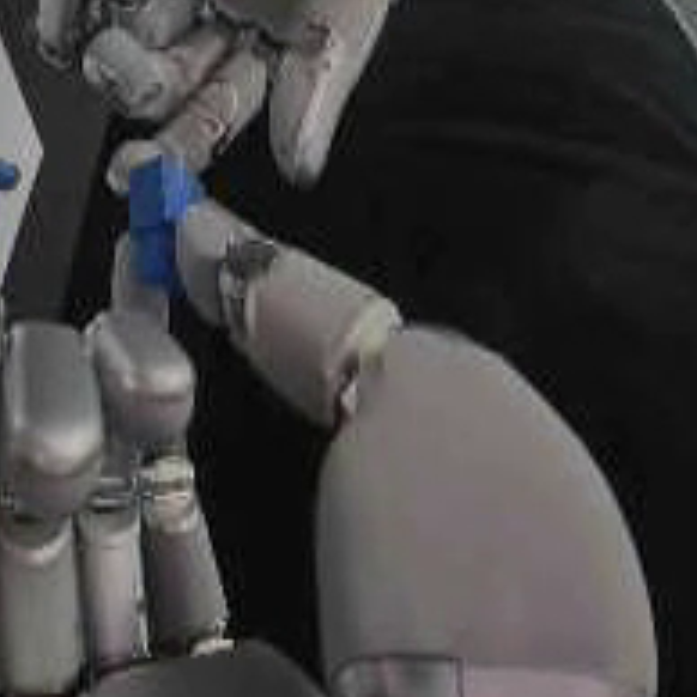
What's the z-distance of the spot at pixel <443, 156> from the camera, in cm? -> Around 96.1 cm.
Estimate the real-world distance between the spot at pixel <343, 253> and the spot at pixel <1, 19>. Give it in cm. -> About 62.8 cm.
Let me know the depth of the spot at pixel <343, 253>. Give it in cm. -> Depth: 83.7 cm.
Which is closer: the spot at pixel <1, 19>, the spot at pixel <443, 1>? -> The spot at pixel <1, 19>, it seems.
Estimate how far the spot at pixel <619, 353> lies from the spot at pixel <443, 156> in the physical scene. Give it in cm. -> That's roughly 45.3 cm.
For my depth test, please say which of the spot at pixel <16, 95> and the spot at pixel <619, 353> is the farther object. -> That would be the spot at pixel <619, 353>.
